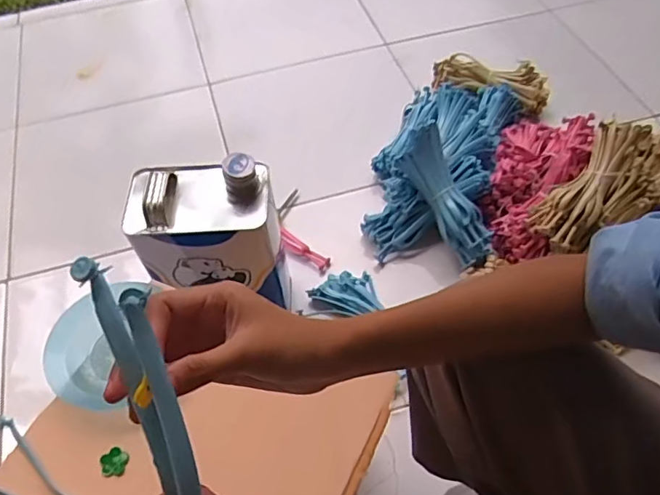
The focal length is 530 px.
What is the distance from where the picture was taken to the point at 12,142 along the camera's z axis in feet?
3.57

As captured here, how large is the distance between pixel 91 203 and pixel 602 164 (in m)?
1.03

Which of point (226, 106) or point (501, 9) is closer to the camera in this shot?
point (226, 106)

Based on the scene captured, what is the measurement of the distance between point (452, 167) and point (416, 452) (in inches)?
17.62

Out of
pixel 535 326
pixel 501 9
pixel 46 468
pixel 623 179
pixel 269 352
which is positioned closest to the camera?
pixel 269 352

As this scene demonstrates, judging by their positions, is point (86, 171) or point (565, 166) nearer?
point (565, 166)

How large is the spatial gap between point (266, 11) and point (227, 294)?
1.28 metres

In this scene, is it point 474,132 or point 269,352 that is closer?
point 269,352

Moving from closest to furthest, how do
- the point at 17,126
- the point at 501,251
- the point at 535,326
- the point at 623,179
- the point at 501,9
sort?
the point at 535,326
the point at 623,179
the point at 501,251
the point at 17,126
the point at 501,9

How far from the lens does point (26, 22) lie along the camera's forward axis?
129.7 centimetres

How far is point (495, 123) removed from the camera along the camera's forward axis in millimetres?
932

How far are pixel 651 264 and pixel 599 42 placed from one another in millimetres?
1095

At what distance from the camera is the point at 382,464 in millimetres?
652

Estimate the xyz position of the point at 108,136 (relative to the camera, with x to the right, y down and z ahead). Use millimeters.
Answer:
(-455, -225, 1127)

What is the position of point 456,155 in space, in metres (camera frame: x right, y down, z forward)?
(0.197, -0.141, 0.844)

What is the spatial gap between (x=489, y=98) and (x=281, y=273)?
475mm

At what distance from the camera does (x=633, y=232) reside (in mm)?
338

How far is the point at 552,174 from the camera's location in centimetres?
79.1

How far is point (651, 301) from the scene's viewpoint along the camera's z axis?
0.31m

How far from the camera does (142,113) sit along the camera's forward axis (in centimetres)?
110.8

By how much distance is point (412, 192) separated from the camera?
2.685ft

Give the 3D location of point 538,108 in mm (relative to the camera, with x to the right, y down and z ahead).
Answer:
(376, -246, 985)

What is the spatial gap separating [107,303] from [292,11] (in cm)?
131.2
